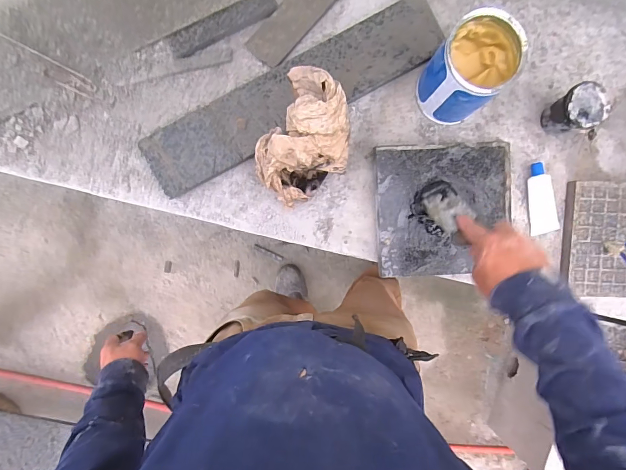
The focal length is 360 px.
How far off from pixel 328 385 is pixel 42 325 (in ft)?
4.315

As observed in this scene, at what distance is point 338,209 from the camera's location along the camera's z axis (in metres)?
0.569

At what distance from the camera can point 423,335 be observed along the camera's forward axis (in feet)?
4.312

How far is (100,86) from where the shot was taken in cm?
54.0

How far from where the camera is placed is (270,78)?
1.781ft

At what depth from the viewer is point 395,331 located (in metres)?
0.569

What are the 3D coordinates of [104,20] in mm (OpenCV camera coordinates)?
(-291, -298, 532)

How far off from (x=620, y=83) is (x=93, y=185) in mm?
828

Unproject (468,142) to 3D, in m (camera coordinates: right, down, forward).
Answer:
(0.237, -0.139, 0.559)

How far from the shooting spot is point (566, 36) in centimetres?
57.7

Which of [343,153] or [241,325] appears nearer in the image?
[343,153]

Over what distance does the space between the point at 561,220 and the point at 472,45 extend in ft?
0.996

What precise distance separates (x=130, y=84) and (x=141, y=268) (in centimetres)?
85.8

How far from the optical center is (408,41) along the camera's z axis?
21.73 inches

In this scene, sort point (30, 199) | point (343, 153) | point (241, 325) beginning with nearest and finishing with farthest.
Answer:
point (343, 153) → point (241, 325) → point (30, 199)

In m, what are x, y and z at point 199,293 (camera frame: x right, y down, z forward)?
(-0.399, 0.210, 1.280)

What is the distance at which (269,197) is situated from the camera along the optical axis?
22.20 inches

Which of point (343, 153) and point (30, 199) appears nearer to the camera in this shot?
point (343, 153)

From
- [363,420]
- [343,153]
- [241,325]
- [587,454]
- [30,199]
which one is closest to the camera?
[363,420]

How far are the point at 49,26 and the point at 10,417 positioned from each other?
3.393 ft

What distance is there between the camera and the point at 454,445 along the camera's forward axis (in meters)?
1.305

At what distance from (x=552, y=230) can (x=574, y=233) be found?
30 millimetres

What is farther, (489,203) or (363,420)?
(489,203)
